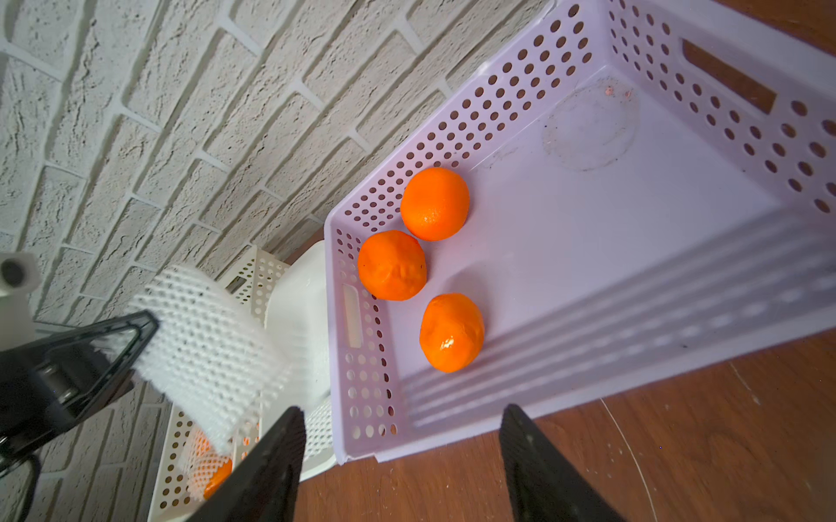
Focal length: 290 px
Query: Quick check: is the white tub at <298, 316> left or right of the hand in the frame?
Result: Left.
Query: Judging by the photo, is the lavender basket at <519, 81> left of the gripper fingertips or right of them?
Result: Right.
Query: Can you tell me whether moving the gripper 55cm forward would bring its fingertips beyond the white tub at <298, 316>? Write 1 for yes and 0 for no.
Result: 1
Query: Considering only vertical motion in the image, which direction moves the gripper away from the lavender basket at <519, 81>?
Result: Down.
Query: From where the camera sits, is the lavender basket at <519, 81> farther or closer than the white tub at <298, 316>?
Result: Closer.
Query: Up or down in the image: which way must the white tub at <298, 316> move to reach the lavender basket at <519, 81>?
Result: Up.
